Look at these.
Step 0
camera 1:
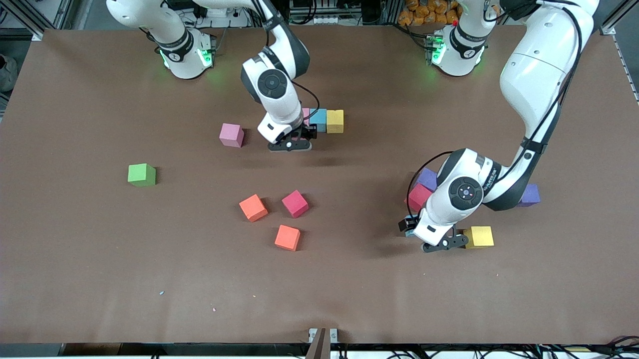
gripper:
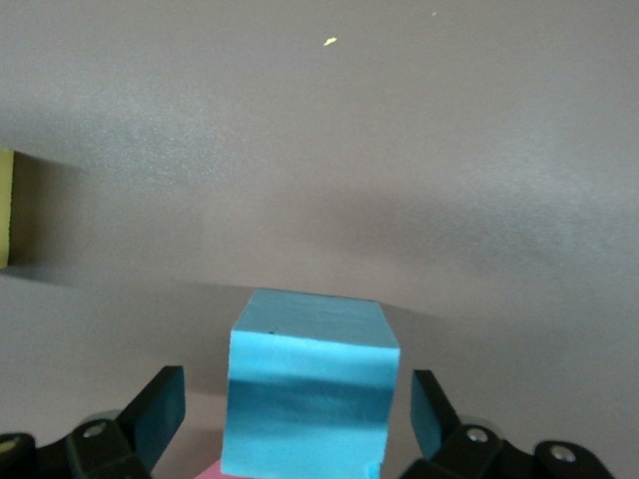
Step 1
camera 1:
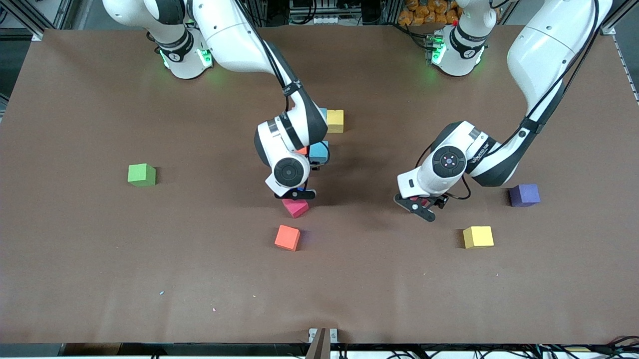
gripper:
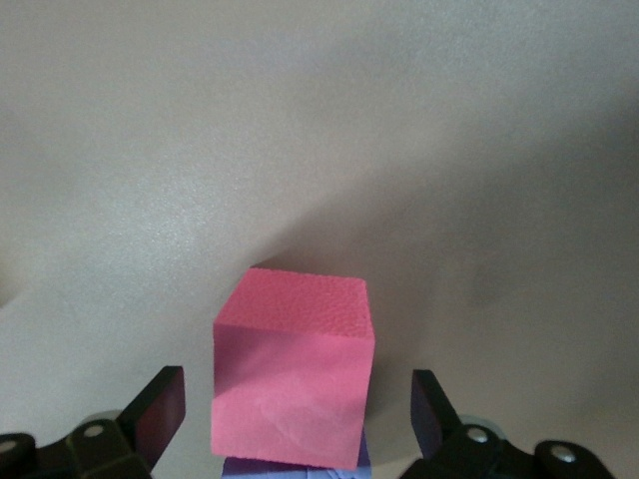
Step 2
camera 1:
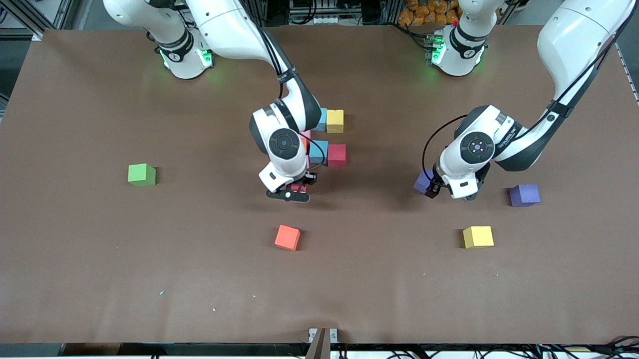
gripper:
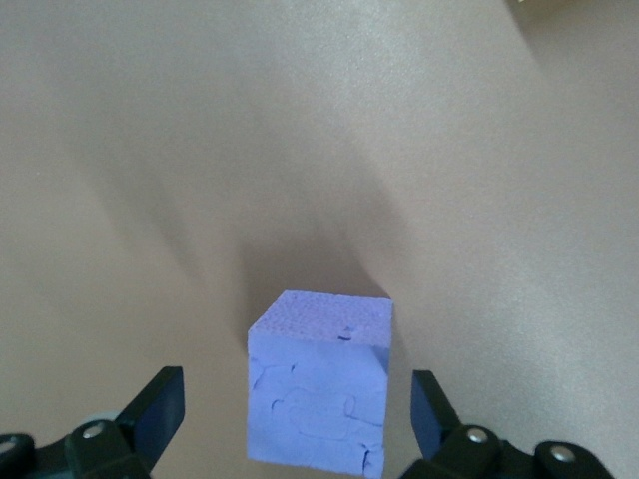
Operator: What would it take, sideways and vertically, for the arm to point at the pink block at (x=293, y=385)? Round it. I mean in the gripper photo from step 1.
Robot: 0 centimeters left / 1 centimeter up
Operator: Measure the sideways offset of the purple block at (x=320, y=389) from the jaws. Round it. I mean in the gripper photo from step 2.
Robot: 1 centimeter right
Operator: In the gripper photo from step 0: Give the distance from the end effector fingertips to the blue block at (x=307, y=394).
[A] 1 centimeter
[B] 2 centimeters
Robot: B
